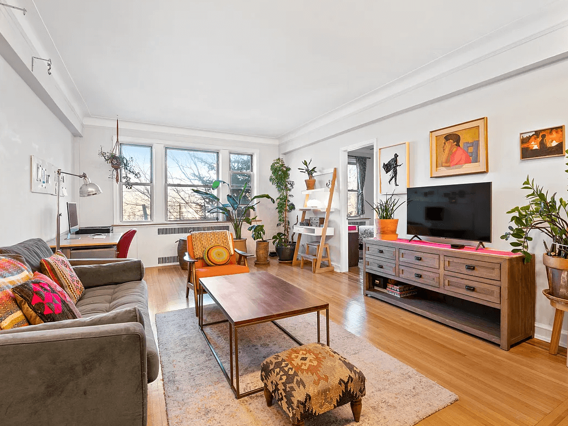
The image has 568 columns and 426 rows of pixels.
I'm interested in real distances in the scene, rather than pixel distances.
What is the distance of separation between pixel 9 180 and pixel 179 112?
9.46 ft

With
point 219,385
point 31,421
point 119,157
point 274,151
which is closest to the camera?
point 31,421

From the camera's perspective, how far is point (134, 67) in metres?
3.56

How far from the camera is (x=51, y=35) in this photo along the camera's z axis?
9.61ft

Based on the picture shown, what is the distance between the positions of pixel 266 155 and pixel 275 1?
15.6ft

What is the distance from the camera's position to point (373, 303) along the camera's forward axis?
12.1 feet

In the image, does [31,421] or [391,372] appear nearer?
[31,421]

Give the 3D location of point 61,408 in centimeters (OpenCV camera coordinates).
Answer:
(-83, 73, 123)

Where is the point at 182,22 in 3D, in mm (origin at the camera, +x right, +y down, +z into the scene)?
(-849, -1611, 2687)

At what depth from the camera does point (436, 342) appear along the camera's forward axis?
264cm

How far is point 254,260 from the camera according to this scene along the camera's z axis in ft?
22.0

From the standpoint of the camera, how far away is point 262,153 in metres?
7.05

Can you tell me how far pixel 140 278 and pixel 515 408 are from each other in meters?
3.11

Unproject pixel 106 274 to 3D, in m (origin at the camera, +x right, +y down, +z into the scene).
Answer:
(-1.60, 0.56, 2.92)

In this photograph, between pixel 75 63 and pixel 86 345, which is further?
pixel 75 63

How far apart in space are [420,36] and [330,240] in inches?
142

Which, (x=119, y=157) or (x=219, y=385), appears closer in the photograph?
(x=219, y=385)

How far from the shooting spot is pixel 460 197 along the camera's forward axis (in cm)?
308

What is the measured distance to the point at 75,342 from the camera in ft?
4.07

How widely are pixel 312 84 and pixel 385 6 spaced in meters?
1.63

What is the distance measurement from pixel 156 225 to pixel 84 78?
2767 millimetres

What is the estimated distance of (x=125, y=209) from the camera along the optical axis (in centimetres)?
595

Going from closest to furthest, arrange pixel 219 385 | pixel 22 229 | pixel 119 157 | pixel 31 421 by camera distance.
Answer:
pixel 31 421, pixel 219 385, pixel 22 229, pixel 119 157
